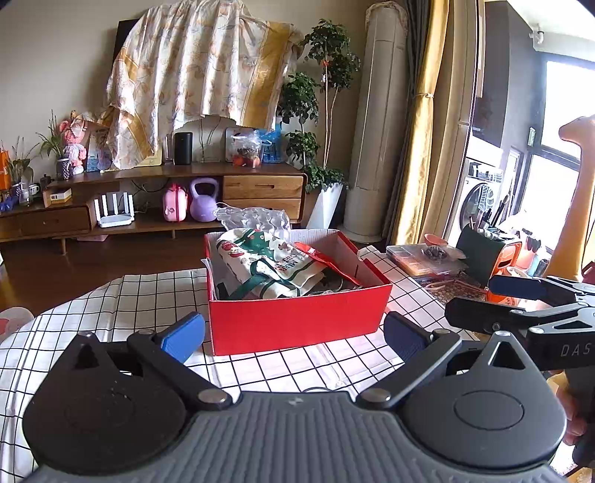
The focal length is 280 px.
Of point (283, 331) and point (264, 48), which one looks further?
point (264, 48)

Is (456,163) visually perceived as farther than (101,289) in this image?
Yes

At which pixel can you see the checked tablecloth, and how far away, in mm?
[112, 301], 440 mm

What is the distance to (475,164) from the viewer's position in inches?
67.10

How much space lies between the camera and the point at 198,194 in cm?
157.9

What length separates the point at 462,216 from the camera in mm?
1874

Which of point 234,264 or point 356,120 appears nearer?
point 234,264

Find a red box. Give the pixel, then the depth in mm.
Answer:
(298, 320), 381 mm

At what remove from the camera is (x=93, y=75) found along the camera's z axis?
1.17 m

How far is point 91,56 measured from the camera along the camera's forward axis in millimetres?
1095

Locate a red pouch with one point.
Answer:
(327,260)

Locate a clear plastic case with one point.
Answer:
(424, 256)

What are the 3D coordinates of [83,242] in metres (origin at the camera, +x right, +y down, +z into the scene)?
(-1.436, -0.036, 1.505)

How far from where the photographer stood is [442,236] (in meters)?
1.76

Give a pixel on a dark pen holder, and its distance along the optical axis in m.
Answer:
[483,256], 0.587 m

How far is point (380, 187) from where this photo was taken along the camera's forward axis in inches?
71.52

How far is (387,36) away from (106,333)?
2031 mm

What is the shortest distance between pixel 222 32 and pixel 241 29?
0.405 ft

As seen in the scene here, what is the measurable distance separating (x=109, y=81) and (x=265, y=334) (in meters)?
1.68

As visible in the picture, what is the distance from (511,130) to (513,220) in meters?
0.95

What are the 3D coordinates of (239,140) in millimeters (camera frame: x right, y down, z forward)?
(-323, -635, 1559)

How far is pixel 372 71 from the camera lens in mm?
1518
